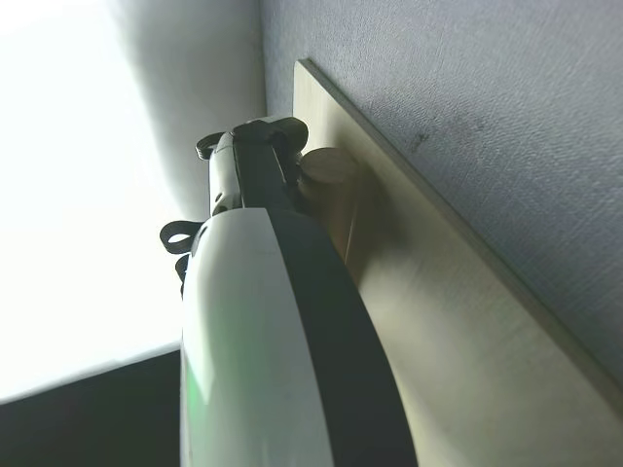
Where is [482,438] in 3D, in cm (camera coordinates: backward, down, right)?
(-12.1, 7.2, 6.4)

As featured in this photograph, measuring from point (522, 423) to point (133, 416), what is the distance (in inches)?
22.20

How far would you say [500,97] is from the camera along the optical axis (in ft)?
0.27

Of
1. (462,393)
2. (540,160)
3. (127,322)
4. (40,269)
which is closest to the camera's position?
(540,160)

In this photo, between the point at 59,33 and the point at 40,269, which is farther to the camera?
the point at 40,269

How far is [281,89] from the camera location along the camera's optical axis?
230 mm

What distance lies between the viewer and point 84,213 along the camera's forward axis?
0.30 metres

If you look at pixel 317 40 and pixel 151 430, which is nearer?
pixel 317 40

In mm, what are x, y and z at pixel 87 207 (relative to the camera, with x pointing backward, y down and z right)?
(-293, -50, -232)

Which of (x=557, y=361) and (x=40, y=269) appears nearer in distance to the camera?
(x=557, y=361)

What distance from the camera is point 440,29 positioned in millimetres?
92

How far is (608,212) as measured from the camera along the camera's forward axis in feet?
0.22

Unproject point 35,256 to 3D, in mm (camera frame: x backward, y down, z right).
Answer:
(-310, -3, -303)

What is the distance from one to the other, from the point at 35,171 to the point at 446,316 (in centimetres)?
34.1

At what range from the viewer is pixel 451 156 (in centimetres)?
10.3

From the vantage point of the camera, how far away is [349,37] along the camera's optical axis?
0.441 feet

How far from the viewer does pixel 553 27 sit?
0.07 m

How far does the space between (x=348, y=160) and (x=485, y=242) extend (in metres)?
0.07

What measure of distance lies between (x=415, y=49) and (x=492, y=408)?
0.13 m

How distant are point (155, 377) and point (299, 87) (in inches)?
20.36

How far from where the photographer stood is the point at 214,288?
64mm

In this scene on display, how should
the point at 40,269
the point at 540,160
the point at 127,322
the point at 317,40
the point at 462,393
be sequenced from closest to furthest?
the point at 540,160
the point at 462,393
the point at 317,40
the point at 40,269
the point at 127,322

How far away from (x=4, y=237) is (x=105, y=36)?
22.3 cm
